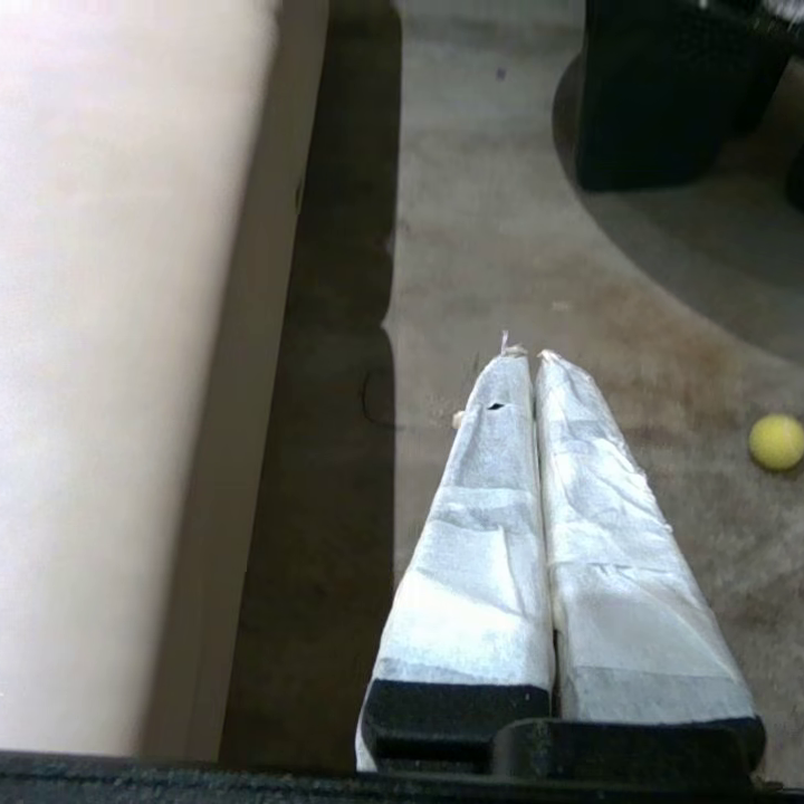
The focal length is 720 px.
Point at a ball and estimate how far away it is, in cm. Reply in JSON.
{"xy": [777, 441], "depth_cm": 86.8}
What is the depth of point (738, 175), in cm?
124.6
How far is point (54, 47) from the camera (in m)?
0.53
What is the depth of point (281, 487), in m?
0.83
